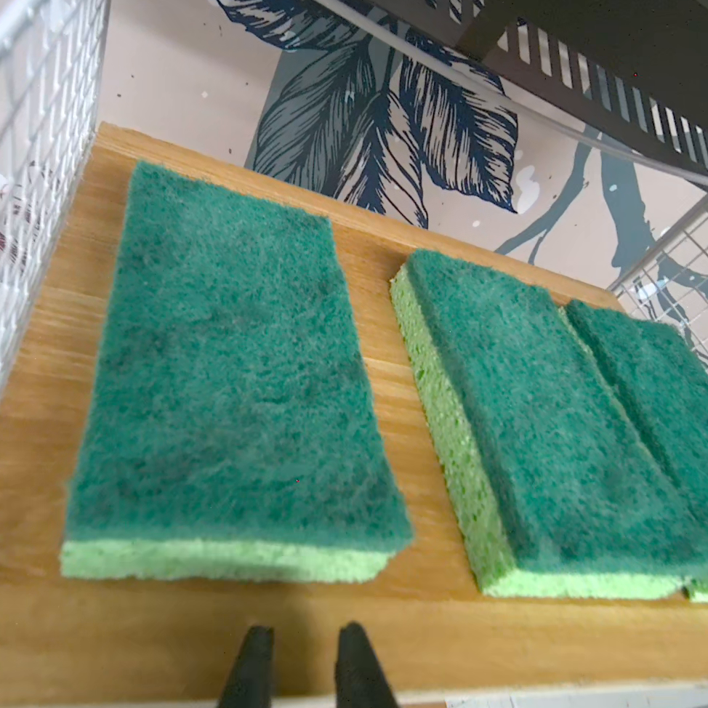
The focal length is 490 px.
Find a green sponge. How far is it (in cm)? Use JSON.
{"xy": [235, 474], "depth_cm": 10.1}
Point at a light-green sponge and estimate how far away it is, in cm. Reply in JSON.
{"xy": [574, 516], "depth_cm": 13.1}
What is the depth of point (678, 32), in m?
0.206
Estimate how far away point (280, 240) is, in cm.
15.7
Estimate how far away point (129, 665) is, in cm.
9.1
